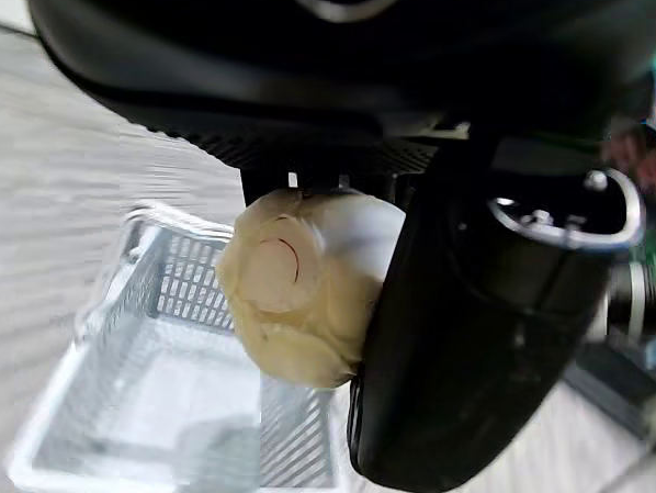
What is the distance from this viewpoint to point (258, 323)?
9.3 centimetres

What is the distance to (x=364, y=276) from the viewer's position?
0.277ft

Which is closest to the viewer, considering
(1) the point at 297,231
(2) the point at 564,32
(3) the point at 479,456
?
(2) the point at 564,32

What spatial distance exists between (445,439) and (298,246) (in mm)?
57

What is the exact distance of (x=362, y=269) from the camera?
86 millimetres

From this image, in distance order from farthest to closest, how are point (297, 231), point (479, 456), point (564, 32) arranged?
1. point (297, 231)
2. point (479, 456)
3. point (564, 32)

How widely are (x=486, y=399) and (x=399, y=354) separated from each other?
1.8 centimetres

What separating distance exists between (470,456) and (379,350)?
3.0 centimetres

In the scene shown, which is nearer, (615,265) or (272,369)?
(615,265)

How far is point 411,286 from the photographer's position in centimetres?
6.5

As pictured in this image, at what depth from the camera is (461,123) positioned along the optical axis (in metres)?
0.053

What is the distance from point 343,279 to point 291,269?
15 mm

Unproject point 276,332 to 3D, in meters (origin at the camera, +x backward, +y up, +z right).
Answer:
(-0.091, -0.023, -0.014)

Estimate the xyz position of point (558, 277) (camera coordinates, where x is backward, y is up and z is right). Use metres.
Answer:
(-0.051, -0.005, 0.036)

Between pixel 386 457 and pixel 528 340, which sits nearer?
pixel 528 340

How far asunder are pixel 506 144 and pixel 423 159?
2.0cm

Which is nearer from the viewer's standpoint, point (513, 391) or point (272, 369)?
point (513, 391)

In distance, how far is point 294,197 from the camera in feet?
0.330

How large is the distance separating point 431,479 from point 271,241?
72 mm

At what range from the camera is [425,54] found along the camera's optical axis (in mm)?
47

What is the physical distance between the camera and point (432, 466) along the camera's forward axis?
74 millimetres

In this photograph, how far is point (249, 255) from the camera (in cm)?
9.5

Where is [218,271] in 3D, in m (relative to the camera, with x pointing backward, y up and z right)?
(-0.103, -0.008, -0.033)
